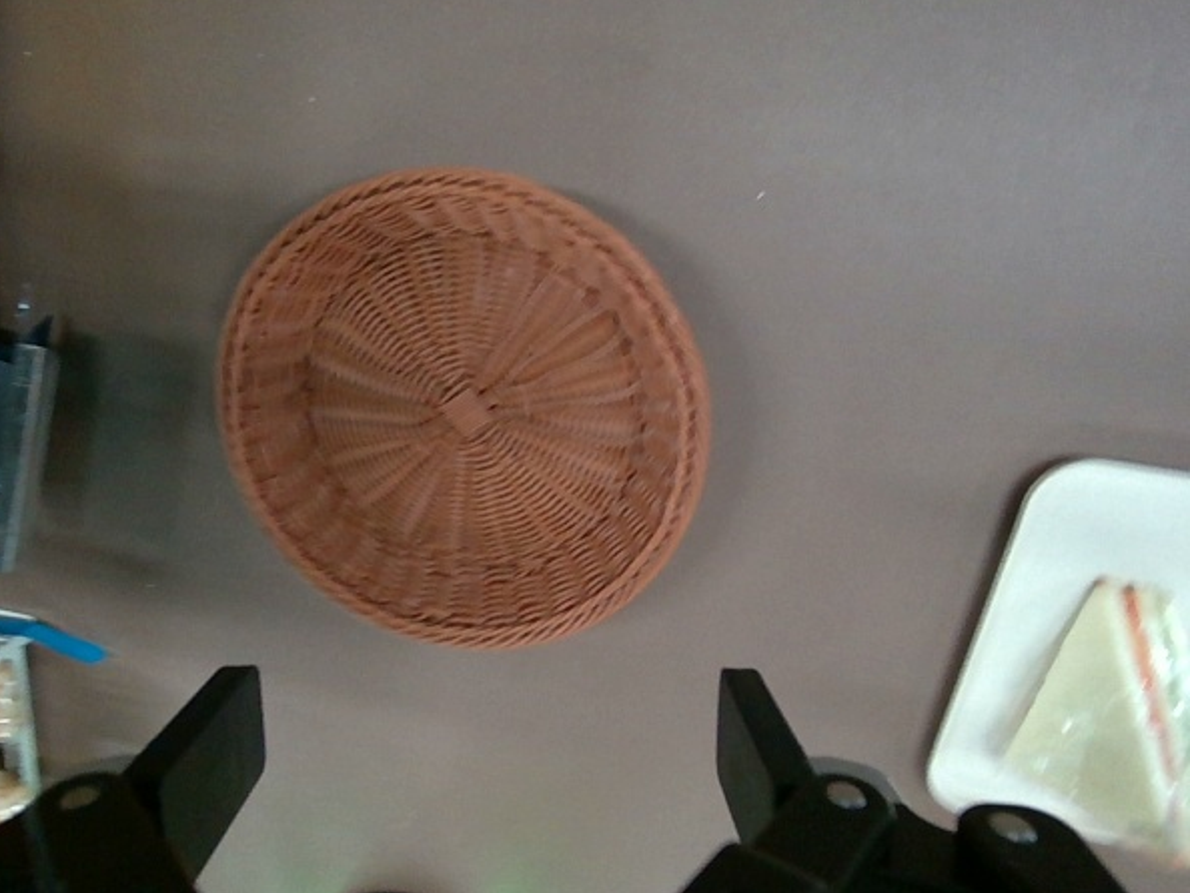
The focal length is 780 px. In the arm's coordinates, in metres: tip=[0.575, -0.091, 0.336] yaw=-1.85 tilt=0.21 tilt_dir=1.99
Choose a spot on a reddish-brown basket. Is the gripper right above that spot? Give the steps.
Reddish-brown basket: at (465, 407)
Spot straight below the gripper: (614, 361)
Offset right in the image ≈ -0.093 m
Offset up in the image ≈ -0.032 m
Image right, in the arm's axes = (cos(yaw), sin(yaw)) = (cos(-1.85), sin(-1.85)) = (-0.276, -0.961)
Image up, in the arm's axes = (-sin(yaw), cos(yaw)) = (0.961, -0.276)
Move = offset right × image right + offset up × image up = -0.093 × (-0.276, -0.961) + (-0.032) × (0.961, -0.276) = (-0.005, 0.098) m
Goal = tip + move = (0.575, -0.091) + (-0.005, 0.098) = (0.570, 0.007) m
Length of the move = √((-0.005)² + 0.098²) = 0.098 m
Lined up (within 0.02 m)? 0.098 ≥ 0.02, so no
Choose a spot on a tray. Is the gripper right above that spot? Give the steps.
Tray: at (1070, 541)
Spot straight below the gripper: (614, 361)
Offset right in the image ≈ 0.278 m
Offset up in the image ≈ -0.107 m
Image right, in the arm's axes = (cos(yaw), sin(yaw)) = (cos(-1.85), sin(-1.85)) = (-0.276, -0.961)
Image up, in the arm's axes = (-sin(yaw), cos(yaw)) = (0.961, -0.276)
Move = offset right × image right + offset up × image up = 0.278 × (-0.276, -0.961) + (-0.107) × (0.961, -0.276) = (-0.180, -0.238) m
Goal = tip + move = (0.575, -0.091) + (-0.180, -0.238) = (0.395, -0.329) m
Length of the move = √((-0.180)² + (-0.238)²) = 0.298 m
Lined up (within 0.02 m)? 0.298 ≥ 0.02, so no
